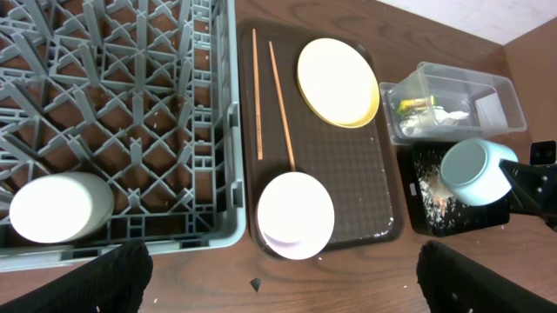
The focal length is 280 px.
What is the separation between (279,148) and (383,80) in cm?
31.3

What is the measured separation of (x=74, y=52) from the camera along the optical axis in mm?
355

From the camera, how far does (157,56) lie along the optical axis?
403 millimetres

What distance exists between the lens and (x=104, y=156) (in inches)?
13.74

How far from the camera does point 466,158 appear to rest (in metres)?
0.46

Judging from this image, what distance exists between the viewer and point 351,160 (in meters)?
0.52

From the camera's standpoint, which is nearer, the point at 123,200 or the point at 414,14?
the point at 123,200

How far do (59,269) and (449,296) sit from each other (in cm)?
38.2

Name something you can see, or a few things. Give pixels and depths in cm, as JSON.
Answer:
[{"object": "pale cup", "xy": [57, 207], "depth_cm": 23.8}]

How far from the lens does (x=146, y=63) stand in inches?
15.72

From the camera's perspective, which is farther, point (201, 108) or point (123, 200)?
point (201, 108)

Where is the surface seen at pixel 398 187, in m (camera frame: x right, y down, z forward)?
(0.227, 0.059, 0.545)

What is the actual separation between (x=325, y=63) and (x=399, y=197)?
29.3 centimetres

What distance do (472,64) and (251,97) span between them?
0.70 m

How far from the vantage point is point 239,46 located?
477 mm

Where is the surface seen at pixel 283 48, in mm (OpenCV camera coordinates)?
(5, -199, 516)

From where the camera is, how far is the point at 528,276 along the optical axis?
0.66m

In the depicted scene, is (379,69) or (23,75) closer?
(23,75)
